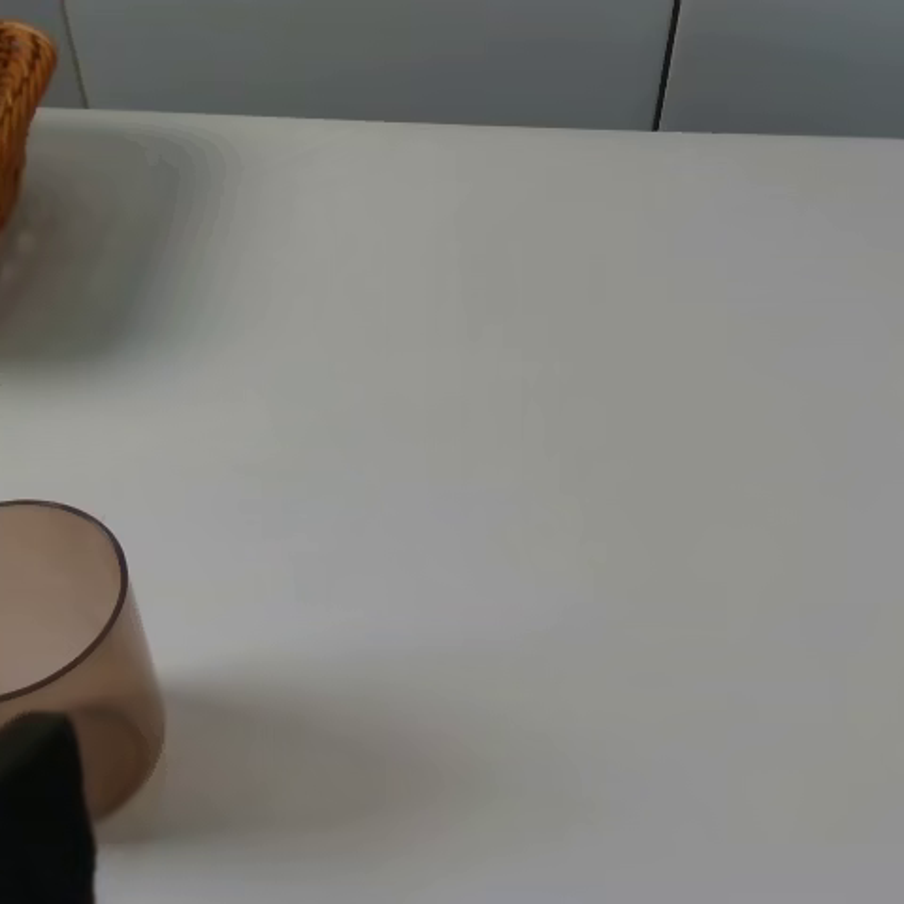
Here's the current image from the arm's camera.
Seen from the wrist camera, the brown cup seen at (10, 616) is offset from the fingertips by 149 millimeters left.
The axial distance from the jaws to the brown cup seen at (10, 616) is 225 millimeters.
